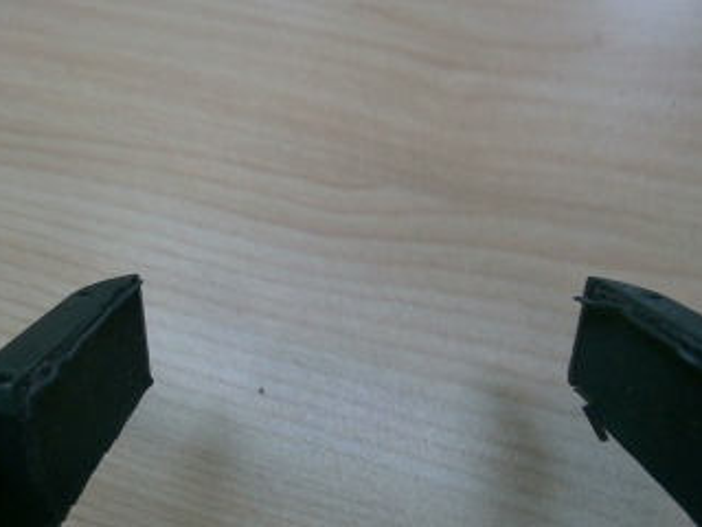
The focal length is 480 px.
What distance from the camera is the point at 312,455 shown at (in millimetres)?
111

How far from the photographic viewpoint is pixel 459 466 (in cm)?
11.0

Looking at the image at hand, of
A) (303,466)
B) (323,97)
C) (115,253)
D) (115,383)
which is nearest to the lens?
(115,383)

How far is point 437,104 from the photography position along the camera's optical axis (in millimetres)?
170

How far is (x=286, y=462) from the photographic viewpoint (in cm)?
11.0

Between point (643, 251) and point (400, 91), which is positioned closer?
point (643, 251)

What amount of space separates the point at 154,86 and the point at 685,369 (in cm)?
18.0

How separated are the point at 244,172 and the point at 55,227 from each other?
2.43 inches

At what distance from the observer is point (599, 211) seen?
0.481ft

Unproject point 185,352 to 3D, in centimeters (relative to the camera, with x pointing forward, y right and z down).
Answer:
(12.3, -4.4, 2.3)

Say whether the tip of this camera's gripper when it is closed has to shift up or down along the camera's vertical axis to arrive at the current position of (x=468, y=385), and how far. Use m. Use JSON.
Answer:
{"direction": "down", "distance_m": 0.024}

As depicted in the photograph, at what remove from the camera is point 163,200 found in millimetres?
148

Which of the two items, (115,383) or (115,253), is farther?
(115,253)

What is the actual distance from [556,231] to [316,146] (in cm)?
7.9

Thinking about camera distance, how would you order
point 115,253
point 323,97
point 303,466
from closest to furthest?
point 303,466, point 115,253, point 323,97

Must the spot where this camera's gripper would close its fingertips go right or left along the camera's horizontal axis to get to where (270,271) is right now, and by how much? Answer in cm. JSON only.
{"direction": "left", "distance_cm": 2.3}

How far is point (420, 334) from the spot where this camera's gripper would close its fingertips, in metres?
0.025

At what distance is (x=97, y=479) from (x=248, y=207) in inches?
3.29

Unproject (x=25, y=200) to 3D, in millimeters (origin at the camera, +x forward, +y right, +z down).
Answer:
(148, -107, -21)

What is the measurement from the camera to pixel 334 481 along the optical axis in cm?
10.8

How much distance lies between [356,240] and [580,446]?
0.076m

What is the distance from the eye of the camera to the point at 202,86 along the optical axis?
0.175 m

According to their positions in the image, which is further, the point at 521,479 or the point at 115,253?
the point at 115,253

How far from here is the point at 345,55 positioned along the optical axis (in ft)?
0.601

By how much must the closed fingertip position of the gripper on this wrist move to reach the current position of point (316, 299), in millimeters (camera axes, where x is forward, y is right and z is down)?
(18, -10, 4)

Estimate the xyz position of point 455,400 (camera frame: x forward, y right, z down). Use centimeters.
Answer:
(11.8, 2.5, 3.3)
